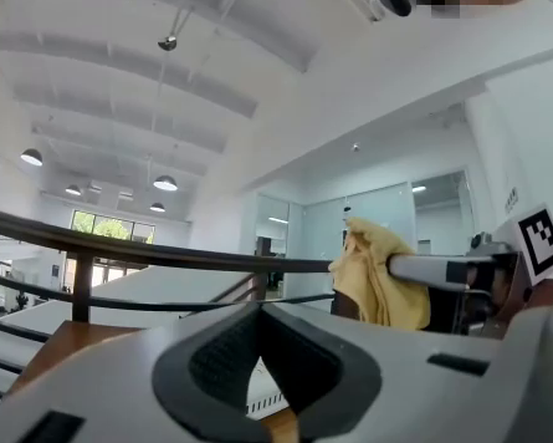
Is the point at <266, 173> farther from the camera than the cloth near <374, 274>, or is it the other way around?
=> For the point at <266, 173> versus the cloth near <374, 274>, the deeper object is the point at <266, 173>.
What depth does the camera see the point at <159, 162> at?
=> The range from the camera to the point at <159, 162> is 471.8 cm.
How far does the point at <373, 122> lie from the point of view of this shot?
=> From where the picture was taken, the point at <373, 122> is about 156.7 cm away.
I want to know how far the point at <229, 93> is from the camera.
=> From the lens, the point at <229, 93> is about 304.5 cm away.
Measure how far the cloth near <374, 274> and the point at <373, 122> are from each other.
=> Going straight from the cloth near <374, 274> to the point at <373, 122> covers 189.0 cm.
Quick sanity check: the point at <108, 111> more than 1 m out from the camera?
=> yes
